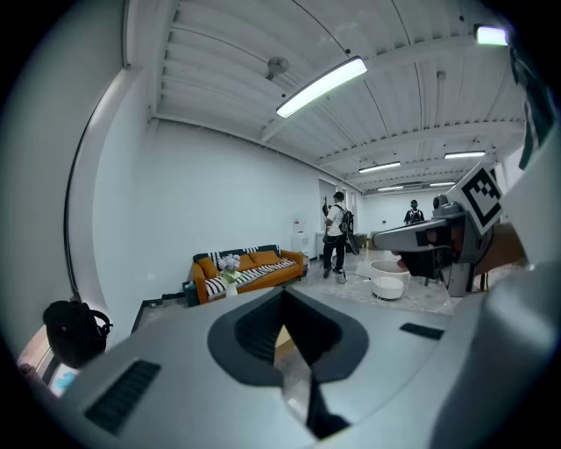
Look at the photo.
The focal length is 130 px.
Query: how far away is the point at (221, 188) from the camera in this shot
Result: 198.1 centimeters
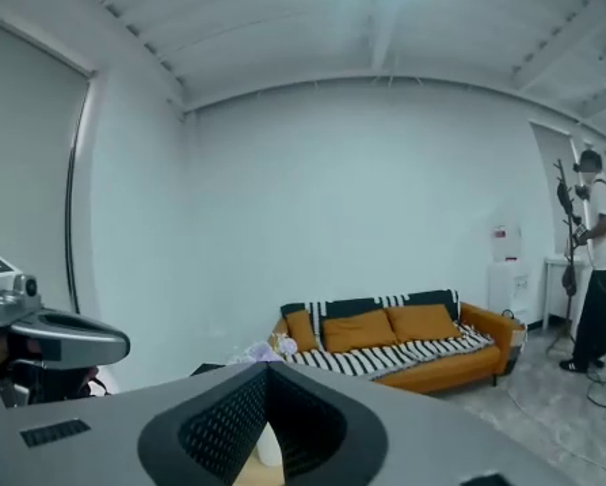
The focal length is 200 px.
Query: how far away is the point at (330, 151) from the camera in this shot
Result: 174.1 centimeters
